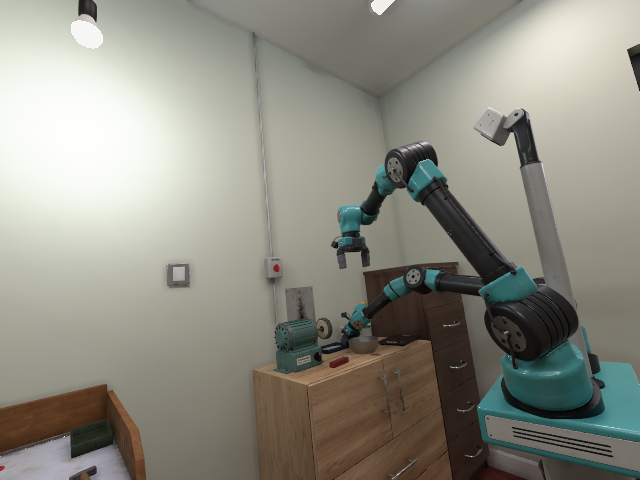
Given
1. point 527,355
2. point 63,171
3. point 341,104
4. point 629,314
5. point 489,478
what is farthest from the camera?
point 341,104

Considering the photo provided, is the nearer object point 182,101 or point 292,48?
point 182,101

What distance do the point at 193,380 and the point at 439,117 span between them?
2.107m

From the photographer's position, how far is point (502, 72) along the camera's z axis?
1756mm

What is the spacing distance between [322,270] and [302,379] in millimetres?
704

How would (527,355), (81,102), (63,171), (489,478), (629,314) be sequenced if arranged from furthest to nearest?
1. (489,478)
2. (629,314)
3. (81,102)
4. (63,171)
5. (527,355)

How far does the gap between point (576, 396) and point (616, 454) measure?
95 mm

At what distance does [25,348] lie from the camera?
0.905 meters

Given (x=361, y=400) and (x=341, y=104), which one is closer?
(x=361, y=400)

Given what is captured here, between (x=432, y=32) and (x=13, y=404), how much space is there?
2.557 metres

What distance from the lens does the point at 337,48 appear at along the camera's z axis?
1.886 metres

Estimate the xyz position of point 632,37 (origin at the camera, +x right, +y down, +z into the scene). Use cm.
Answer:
(141.4, -91.6, 135.2)

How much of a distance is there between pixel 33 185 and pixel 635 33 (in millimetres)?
2507

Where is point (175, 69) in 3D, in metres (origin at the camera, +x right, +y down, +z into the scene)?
(-0.667, -0.787, 1.379)

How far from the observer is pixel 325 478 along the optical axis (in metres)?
1.001

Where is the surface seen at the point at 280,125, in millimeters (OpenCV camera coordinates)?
(-228, -660, 1724)

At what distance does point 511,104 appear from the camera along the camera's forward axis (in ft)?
5.630

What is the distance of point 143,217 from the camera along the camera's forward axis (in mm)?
1178

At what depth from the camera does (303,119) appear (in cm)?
185.3

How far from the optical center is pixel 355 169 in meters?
2.090

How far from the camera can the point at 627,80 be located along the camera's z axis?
1361 mm

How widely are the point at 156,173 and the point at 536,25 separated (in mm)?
2103

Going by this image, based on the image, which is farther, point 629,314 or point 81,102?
point 629,314
